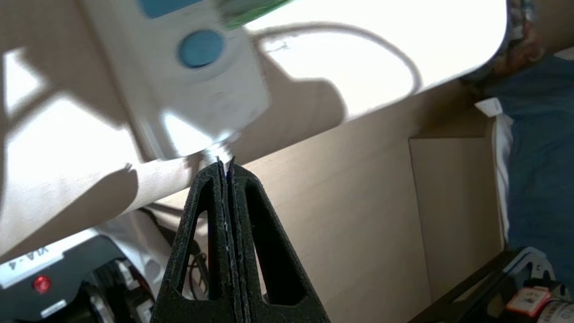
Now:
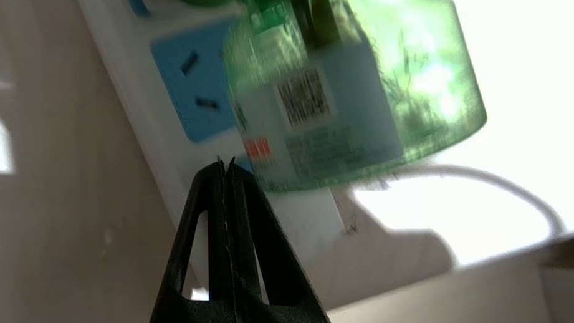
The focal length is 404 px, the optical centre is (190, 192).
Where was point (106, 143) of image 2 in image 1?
[28, 6]
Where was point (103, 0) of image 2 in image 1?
out of view
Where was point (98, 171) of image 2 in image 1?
[25, 35]
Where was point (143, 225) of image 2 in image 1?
[77, 86]
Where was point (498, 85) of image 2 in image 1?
out of view
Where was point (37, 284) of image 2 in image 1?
out of view
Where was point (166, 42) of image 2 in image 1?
out of view
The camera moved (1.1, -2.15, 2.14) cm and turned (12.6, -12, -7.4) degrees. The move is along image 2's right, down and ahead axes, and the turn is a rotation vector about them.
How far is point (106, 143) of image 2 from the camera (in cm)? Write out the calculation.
In image 1: (28, 6)
Lens distortion: small
Corrected for the turn = (28, 6) rotated by (-12.6, 12, 7.4) degrees = (144, 100)
Shift in y = 100 - 143 = -43 px
Pixels from centre = 100 - 192 = -92 px
Depth = (focal length × move down - pixels from centre × move ahead) / shift = (404 × (-2.15) - (-92) × 2.14) / (-43) = (-868.6 - (-196.88)) / (-43) = -671.72 / (-43) = 15.6 cm
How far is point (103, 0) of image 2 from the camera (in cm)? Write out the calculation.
In image 1: out of view, so can't triangulate
Depth by eye ≈ 14.2 cm
